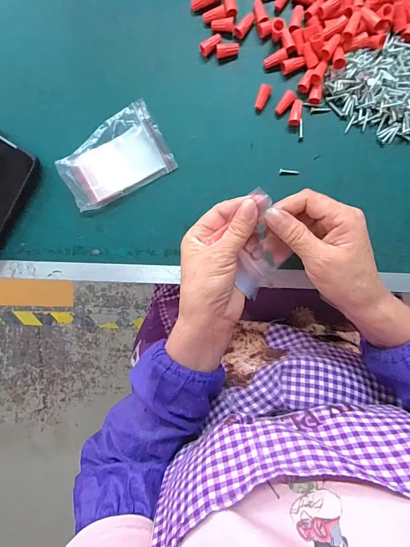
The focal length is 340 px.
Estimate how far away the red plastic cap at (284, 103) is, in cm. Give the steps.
Edge pixels: (293, 91), (277, 116)
Physical size ~ 2.9 cm
Size in pixels = sqrt((293 - 277)**2 + (116 - 91)**2) = 30 px
Distance from the camera = focal length * physical size / size in pixels = 340 * 2.9 / 30 = 32.9 cm
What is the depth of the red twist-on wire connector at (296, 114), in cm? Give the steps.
Edge pixels: (298, 99), (293, 127)
Physical size ~ 2.8 cm
Size in pixels = sqrt((298 - 293)**2 + (127 - 99)**2) = 28 px
Distance from the camera = focal length * physical size / size in pixels = 340 * 2.8 / 28 = 34.0 cm
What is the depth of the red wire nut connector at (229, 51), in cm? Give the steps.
Edge pixels: (215, 51), (239, 51)
Physical size ~ 2.3 cm
Size in pixels = 239 - 215 = 24 px
Distance from the camera = focal length * physical size / size in pixels = 340 * 2.3 / 24 = 32.6 cm
